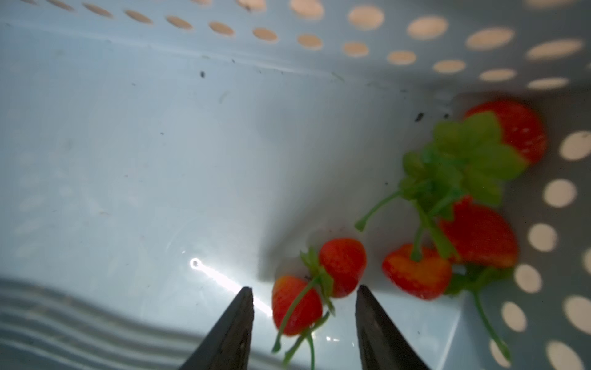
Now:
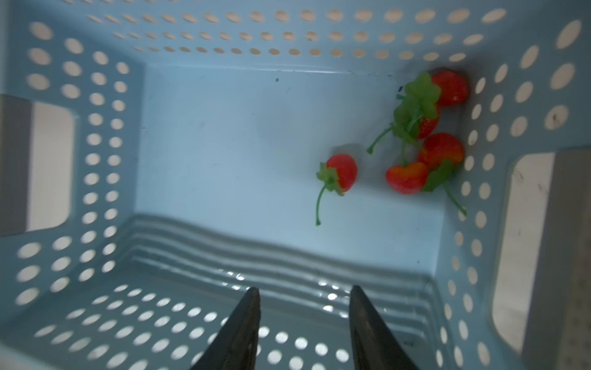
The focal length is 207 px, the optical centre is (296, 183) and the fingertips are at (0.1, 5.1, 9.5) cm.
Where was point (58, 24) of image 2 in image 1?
out of view
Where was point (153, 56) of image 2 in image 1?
out of view
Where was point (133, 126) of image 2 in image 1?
out of view
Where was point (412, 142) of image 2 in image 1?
[435, 226]
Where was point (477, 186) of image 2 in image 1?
[541, 324]
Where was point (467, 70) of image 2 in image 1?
[545, 104]
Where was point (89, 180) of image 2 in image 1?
out of view
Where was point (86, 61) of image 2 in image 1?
out of view
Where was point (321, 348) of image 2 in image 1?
out of view
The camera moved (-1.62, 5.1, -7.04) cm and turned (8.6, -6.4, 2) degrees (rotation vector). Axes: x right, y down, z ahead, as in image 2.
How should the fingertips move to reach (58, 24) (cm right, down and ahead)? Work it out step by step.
In image 1: out of view, so can't triangulate
Depth by eye ≈ 14.1 cm
Right of the camera ≈ -16.2 cm
Down from the camera ≈ -10.1 cm
Offset = (right, down, depth) - fingertips = (-16.2, -10.1, 14.1) - (0.1, 5.1, 9.5) = (-16.3, -15.2, 4.6) cm
Is that point where the fingertips would close? no
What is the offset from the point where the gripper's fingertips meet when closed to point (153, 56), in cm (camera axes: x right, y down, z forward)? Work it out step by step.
In image 1: out of view, so can't triangulate
Depth by eye ≈ 18.1 cm
Right of the camera ≈ -12.5 cm
Down from the camera ≈ -10.3 cm
Offset = (right, down, depth) - fingertips = (-12.5, -10.3, 18.1) - (0.1, 5.1, 9.5) = (-12.6, -15.4, 8.6) cm
Is that point where the fingertips would close? no
